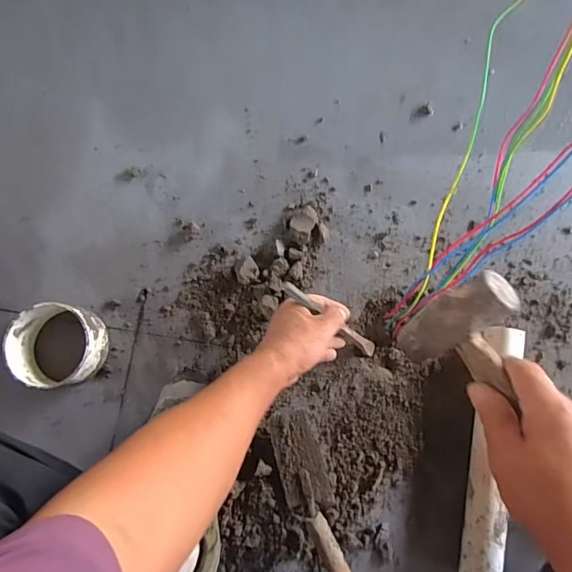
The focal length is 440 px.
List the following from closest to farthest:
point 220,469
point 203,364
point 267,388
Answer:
point 220,469
point 267,388
point 203,364

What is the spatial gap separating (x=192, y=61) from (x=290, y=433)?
598mm

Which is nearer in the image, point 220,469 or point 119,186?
point 220,469

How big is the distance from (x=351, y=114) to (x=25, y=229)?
53.3cm

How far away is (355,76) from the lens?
2.311 feet

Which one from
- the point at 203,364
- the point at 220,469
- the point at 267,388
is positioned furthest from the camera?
the point at 203,364

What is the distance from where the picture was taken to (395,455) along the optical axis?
1.979 ft

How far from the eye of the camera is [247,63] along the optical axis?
28.13 inches

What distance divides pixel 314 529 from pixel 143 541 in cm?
32.9

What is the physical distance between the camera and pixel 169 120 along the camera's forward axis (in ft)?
2.265

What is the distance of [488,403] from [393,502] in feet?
1.057

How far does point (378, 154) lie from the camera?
2.240 ft

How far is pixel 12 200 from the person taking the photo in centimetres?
67.8

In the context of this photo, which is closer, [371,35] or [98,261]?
[98,261]

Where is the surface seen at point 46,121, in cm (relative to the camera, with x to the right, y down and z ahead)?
(-37.6, -25.8, 69.0)

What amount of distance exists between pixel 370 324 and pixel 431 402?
0.473 feet

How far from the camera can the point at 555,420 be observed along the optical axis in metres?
0.291

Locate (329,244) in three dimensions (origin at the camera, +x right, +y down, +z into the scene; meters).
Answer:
(0.064, -0.061, 0.655)

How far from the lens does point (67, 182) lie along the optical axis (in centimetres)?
67.9

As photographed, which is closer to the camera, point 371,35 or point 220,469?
point 220,469

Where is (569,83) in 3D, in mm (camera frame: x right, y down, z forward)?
(462, -330, 715)

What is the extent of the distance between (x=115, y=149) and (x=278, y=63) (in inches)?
11.64

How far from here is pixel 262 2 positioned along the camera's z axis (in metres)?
0.741
